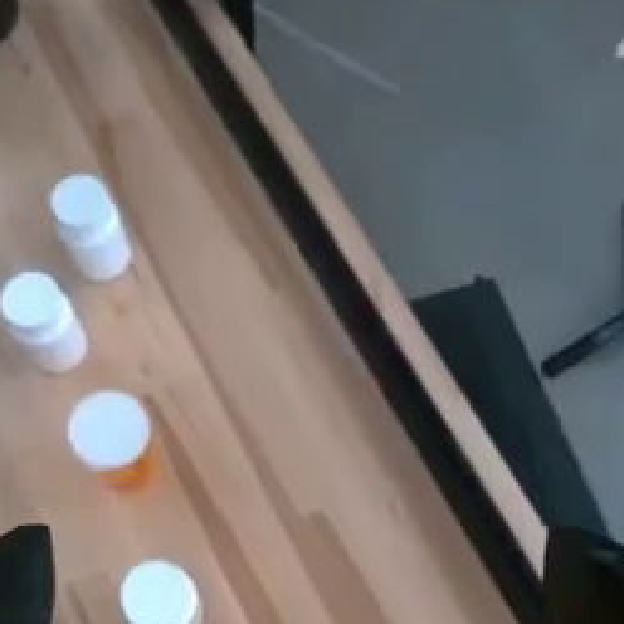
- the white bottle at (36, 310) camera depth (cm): 47.6
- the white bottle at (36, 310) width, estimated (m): 0.038
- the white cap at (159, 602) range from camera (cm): 41.8
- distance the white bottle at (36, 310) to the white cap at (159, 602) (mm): 184
